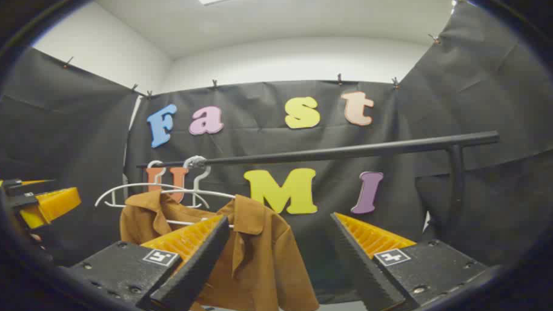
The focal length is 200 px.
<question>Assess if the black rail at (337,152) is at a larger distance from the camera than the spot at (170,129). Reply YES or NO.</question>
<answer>NO</answer>
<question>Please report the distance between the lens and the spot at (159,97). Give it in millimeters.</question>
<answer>1396 mm</answer>
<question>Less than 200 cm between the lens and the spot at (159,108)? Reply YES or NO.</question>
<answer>YES</answer>
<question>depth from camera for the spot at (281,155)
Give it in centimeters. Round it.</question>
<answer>29 cm</answer>
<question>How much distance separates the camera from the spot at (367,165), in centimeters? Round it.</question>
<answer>104 cm</answer>
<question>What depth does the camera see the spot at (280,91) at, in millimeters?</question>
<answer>1248 mm</answer>
